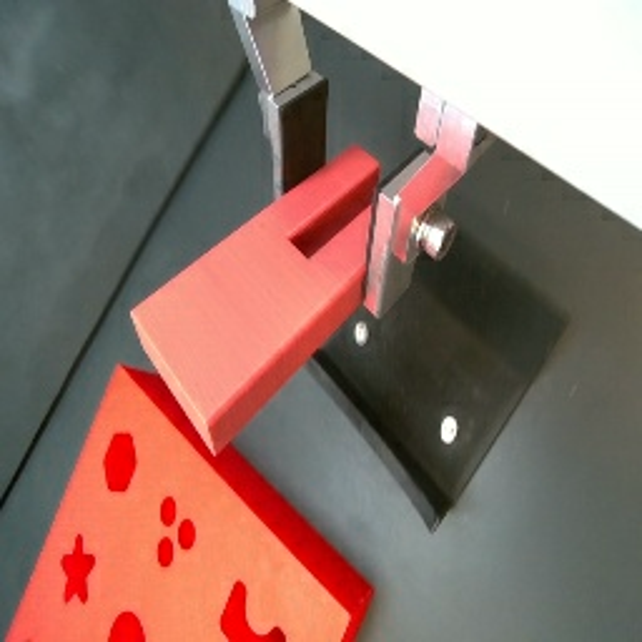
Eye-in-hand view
* **nearest pick (the surface at (53, 43), the surface at (588, 216)):** surface at (588, 216)
* **depth reading for the surface at (552, 176) (meters):** 0.25
* **the surface at (224, 216) depth value (meters):** 0.36
* **camera depth of the surface at (53, 249) (meters):** 0.37
* **the surface at (194, 81) depth (from camera) (meters):** 0.37
